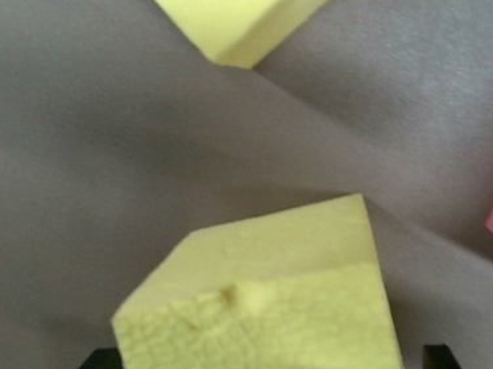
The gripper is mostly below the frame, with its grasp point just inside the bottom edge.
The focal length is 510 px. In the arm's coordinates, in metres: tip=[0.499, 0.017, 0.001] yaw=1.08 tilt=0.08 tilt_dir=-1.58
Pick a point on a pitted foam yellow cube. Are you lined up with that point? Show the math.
Pitted foam yellow cube: pixel (270, 359)
Spot straight below the gripper: (274, 353)
Gap right in the image ≈ 0.007 m
Gap up in the image ≈ 0.029 m
Image right, in the arm's axes = (cos(yaw), sin(yaw)) = (cos(1.08), sin(1.08)) = (0.471, 0.882)
Image up, in the arm's axes = (-sin(yaw), cos(yaw)) = (-0.882, 0.471)
Move = gap right × image right + gap up × image up = 0.007 × (0.471, 0.882) + 0.029 × (-0.882, 0.471) = (-0.022, 0.020) m
New position = tip + move = (0.499, 0.017) + (-0.022, 0.020) = (0.477, 0.037) m
Distance to move = √((-0.022)² + 0.020²) = 0.030 m
Lined up (within 0.02 m)? 0.030 ≥ 0.02, so no
